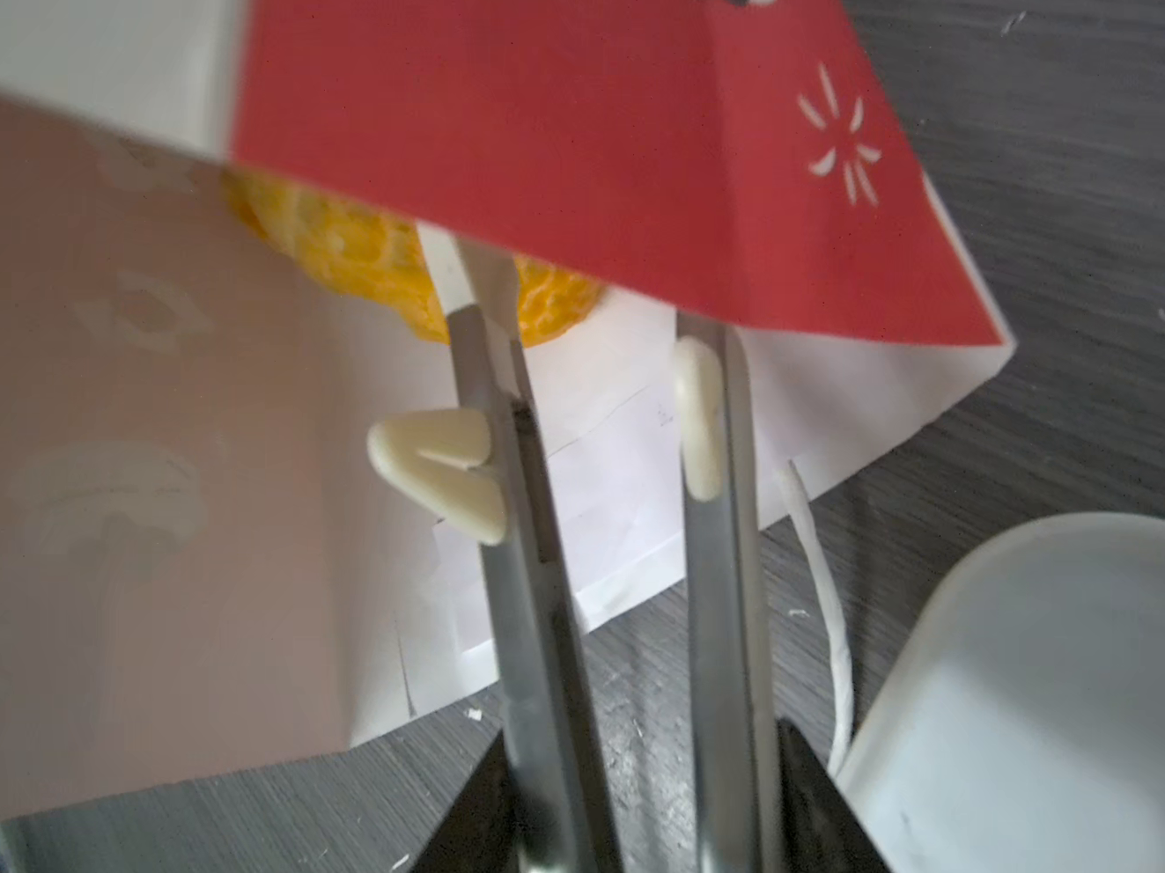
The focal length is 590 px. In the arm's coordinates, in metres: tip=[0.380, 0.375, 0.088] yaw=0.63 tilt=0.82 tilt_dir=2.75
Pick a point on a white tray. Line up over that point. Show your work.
White tray: at (1131, 675)
Where the gripper would land: (644, 749)
Gap right in the picture ~ 0.074 m
Gap up in the picture ~ 0.006 m
Picture right, in the arm's axes = (cos(yaw), sin(yaw)) = (cos(0.63), sin(0.63)) = (0.808, 0.589)
Picture up, in the arm's axes = (-sin(yaw), cos(yaw)) = (-0.589, 0.808)
Move = gap right * picture right + gap up * picture up = 0.074 * (0.808, 0.589) + 0.006 * (-0.589, 0.808) = (0.056, 0.048) m
Goal = tip + move = (0.380, 0.375) + (0.056, 0.048) = (0.436, 0.423) m
Distance to move = sqrt(0.056**2 + 0.048**2) = 0.074 m
Lined up already (within 0.02 m)? 0.074 >= 0.02, so no
